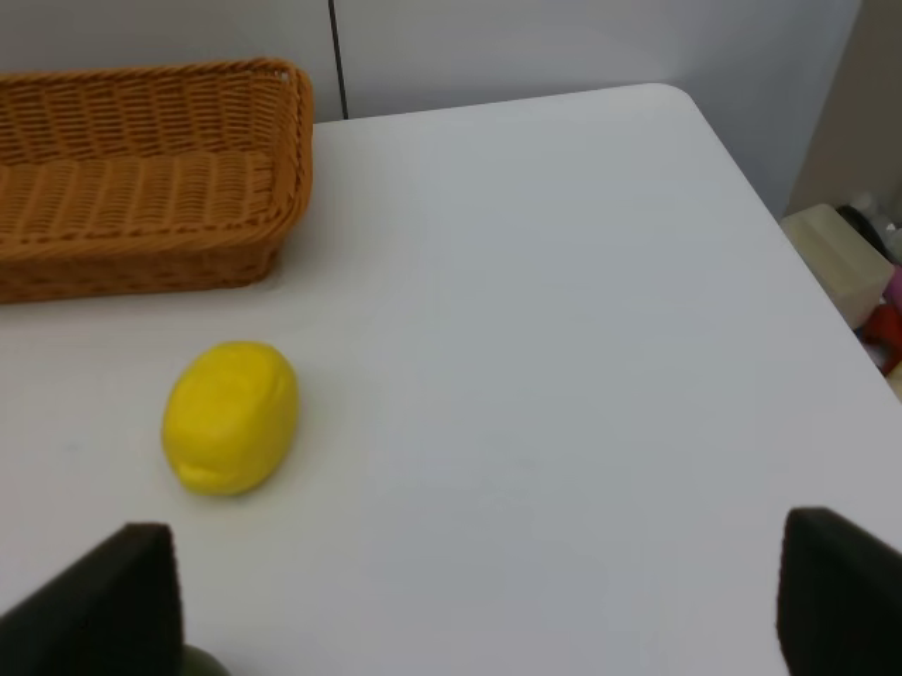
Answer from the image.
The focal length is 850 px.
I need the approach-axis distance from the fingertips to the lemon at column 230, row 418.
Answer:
about 25.9 centimetres
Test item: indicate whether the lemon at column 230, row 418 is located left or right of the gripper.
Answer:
left
